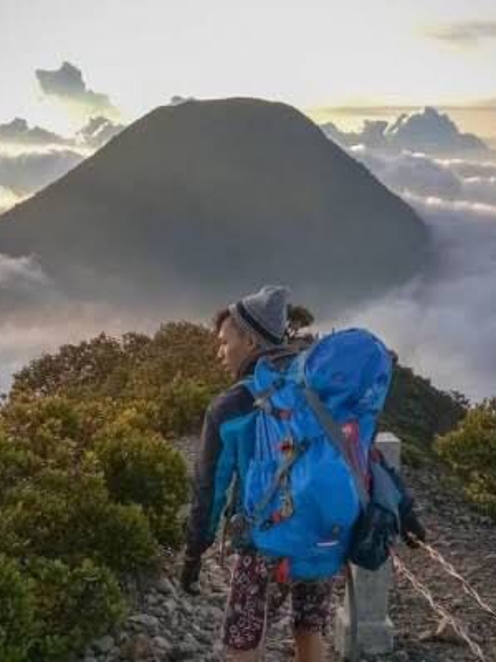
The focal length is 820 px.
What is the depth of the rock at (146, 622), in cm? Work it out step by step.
Endpoints: (130, 616), (159, 626)
Physical size ≈ 22.3 cm
Size in the image = √((159 - 130)² + (626 - 616)²) = 31 px
Depth = focal length × physical size / size in the image = 820 × 22.3 / 31 = 589.9 cm
